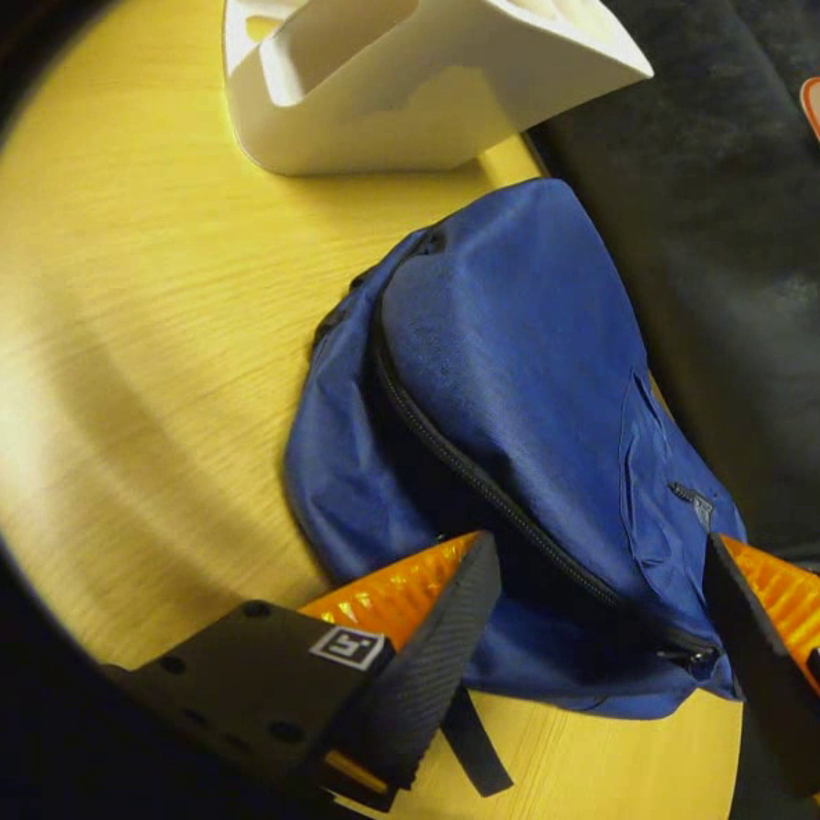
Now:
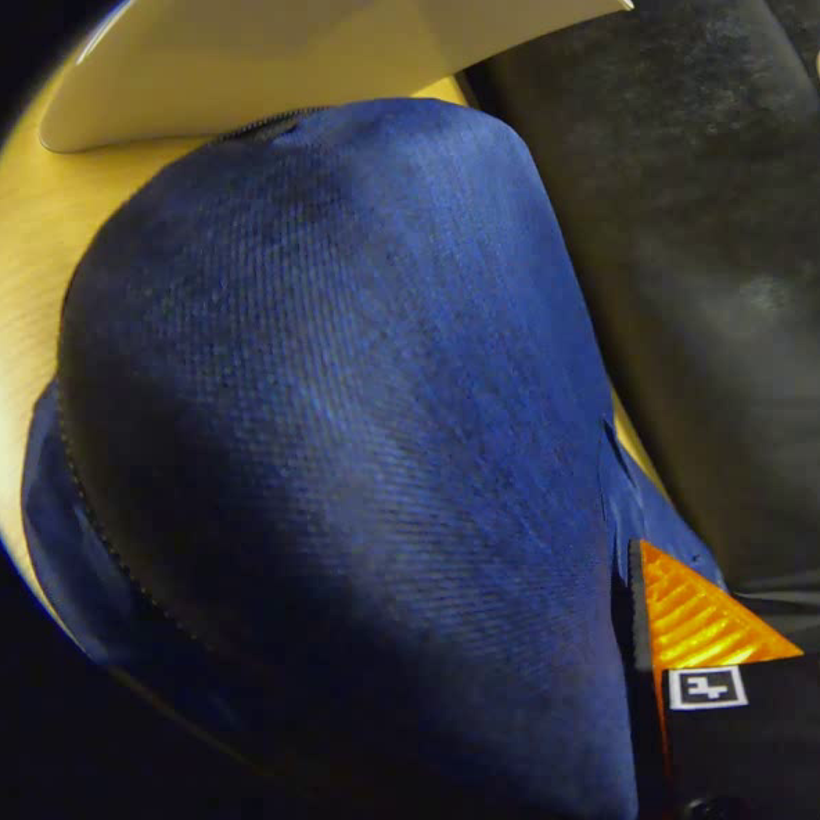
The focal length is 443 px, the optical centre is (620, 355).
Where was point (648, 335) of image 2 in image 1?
[678, 323]
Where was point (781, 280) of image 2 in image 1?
[784, 274]
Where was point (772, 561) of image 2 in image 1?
[796, 529]
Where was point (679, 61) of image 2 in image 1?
[691, 100]
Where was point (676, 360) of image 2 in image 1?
[701, 343]
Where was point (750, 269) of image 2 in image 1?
[758, 266]
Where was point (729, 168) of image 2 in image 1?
[735, 186]
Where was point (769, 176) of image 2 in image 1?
[768, 191]
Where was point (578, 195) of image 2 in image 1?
[617, 212]
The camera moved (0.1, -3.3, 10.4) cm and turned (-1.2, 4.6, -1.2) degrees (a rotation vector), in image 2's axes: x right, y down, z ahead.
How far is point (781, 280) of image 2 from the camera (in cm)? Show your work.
In image 1: (784, 274)
Lens distortion: too large to triangulate
Estimated depth ≈ 40.0 cm
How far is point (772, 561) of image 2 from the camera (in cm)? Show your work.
In image 1: (796, 529)
Lens distortion: too large to triangulate
Estimated depth ≈ 59.6 cm
